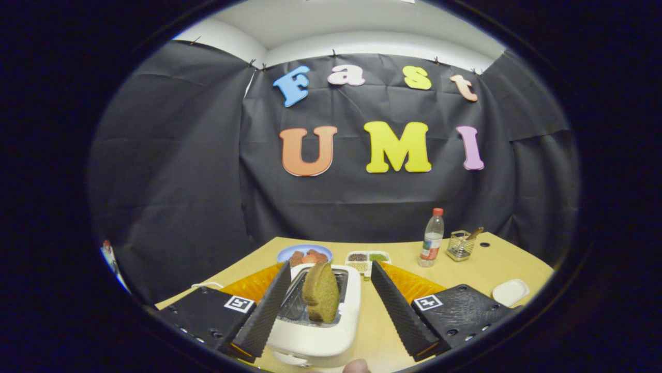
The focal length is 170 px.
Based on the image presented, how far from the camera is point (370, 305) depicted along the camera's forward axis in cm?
30.4

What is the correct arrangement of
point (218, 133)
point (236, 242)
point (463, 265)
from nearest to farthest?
point (463, 265) → point (218, 133) → point (236, 242)

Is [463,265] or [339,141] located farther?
[339,141]

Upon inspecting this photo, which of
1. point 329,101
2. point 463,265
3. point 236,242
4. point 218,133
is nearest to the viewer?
point 463,265

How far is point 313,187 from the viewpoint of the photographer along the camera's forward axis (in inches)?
33.31

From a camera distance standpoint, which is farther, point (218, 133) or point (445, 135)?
point (445, 135)

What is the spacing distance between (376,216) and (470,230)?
64.3cm

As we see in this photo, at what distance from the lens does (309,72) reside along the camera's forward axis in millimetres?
793

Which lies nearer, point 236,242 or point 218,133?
point 218,133

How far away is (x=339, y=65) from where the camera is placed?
78.0 centimetres

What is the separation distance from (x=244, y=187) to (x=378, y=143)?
76.3cm

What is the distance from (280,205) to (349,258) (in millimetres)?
485

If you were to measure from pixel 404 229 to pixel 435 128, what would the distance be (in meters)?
0.667

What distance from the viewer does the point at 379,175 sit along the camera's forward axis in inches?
32.08

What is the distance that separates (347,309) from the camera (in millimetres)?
150

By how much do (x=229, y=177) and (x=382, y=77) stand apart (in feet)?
3.596

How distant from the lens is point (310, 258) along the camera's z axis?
0.539m

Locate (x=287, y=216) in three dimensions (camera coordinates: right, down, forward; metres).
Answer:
(-0.258, 0.164, 0.850)

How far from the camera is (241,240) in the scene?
2.535ft

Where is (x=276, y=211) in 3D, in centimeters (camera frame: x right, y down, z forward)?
(-31.7, 13.4, 85.2)

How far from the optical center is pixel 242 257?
752mm

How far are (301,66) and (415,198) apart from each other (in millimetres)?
1166

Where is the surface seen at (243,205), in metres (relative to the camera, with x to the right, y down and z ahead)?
(-0.512, 0.102, 0.817)
